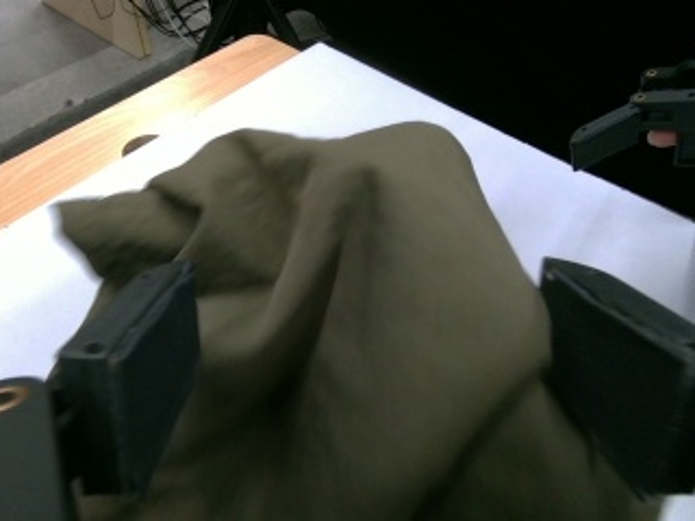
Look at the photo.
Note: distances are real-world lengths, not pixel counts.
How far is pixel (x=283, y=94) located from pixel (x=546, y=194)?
28.1 centimetres or so.

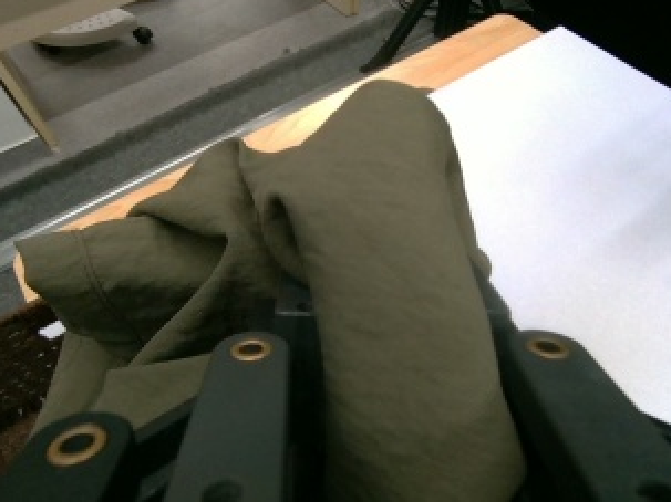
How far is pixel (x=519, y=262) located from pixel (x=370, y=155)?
44.4 centimetres or so.

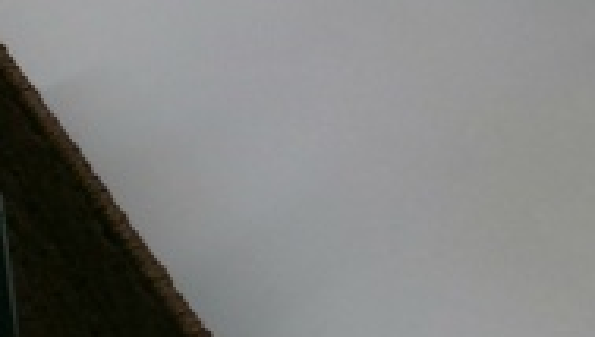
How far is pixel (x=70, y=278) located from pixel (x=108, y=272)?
8.4 centimetres or so.

